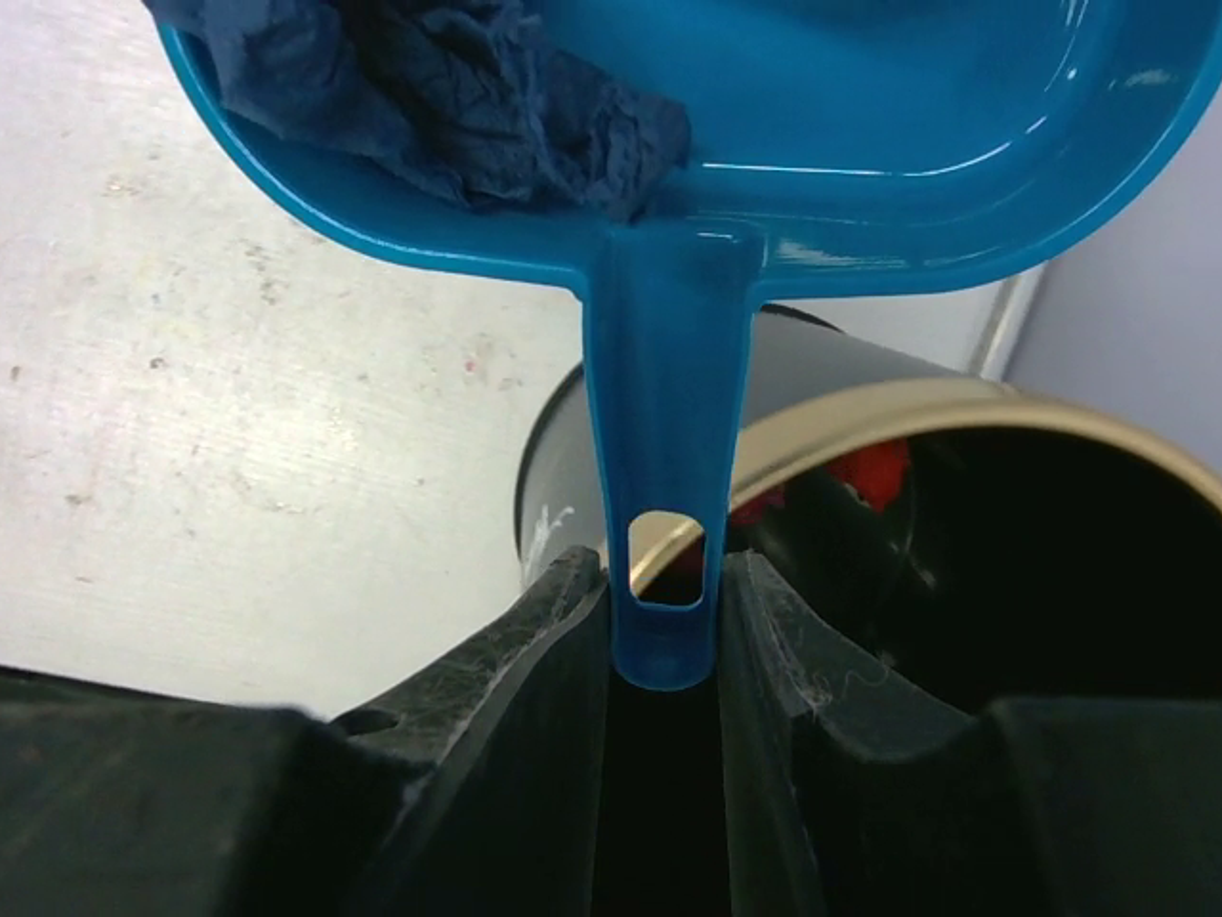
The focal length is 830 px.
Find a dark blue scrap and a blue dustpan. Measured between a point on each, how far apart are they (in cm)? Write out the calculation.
Dark blue scrap: pixel (449, 96), depth ≈ 10.4 cm
Blue dustpan: pixel (869, 115), depth ≈ 11.0 cm
Difference in the image plane ≈ 5.4 cm
Depth difference = 11.0 - 10.4 = 0.6 cm
Straight-line distance = √(difference in the image plane² + depth difference²) = √(5.4² + 0.6²) = 5.4 cm
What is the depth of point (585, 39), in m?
0.106
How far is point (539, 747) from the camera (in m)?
0.076
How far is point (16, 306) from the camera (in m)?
0.385
